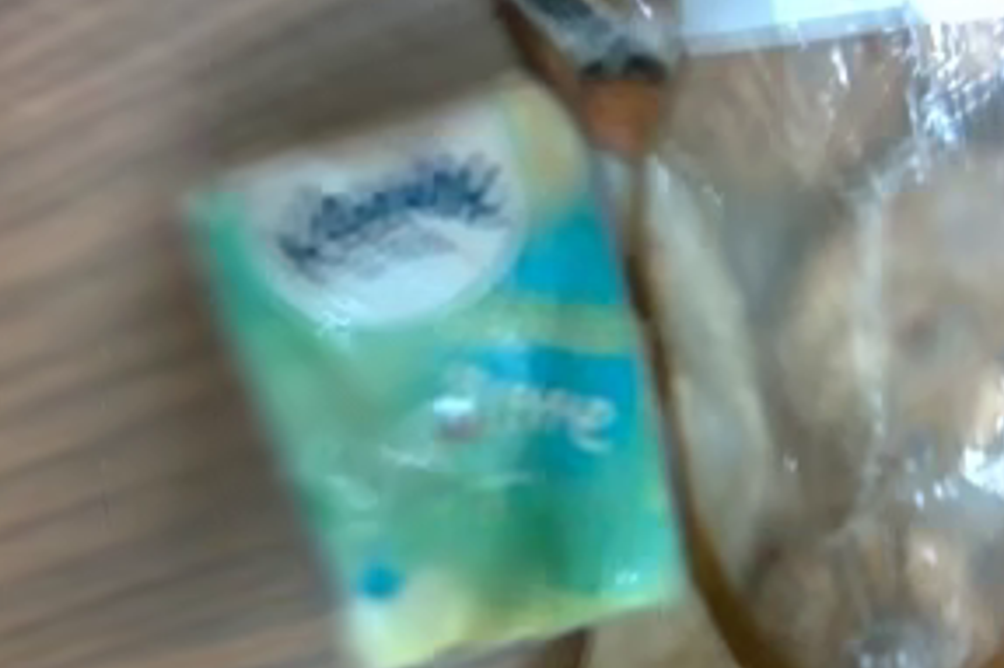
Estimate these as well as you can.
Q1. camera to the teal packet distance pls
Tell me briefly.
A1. Estimated at 144 millimeters.

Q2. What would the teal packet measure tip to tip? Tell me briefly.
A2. 75 millimeters.

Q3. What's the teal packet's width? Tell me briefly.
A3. Roughly 51 millimeters.

